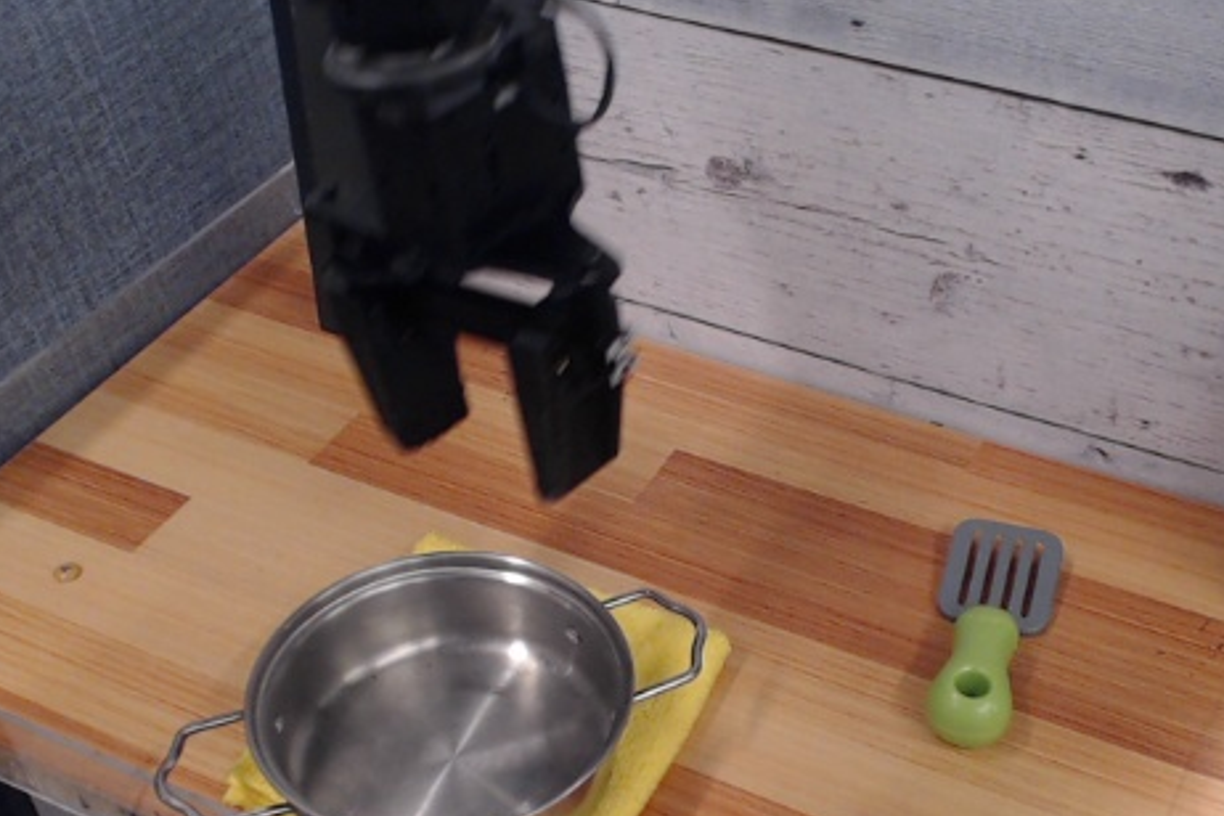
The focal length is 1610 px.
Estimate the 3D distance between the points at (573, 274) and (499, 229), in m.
0.032
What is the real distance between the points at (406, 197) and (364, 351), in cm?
5.6
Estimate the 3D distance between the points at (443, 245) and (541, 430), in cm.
5.0
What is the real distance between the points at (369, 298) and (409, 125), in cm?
6.1
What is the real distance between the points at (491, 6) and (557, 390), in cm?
9.4
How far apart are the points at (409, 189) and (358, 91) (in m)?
0.029
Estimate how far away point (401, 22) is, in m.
0.356
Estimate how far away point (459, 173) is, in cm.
37.5
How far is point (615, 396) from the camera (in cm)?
41.2
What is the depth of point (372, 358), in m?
0.429
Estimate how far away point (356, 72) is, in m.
0.358
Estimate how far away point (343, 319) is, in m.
0.427
